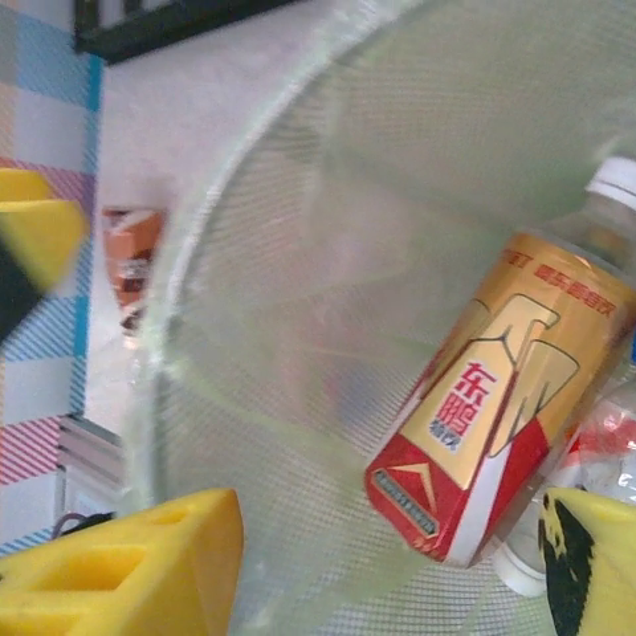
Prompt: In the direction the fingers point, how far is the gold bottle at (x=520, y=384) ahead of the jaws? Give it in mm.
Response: 104mm

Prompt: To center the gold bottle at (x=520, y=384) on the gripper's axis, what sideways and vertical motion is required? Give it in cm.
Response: Right 5.2cm, down 4.0cm

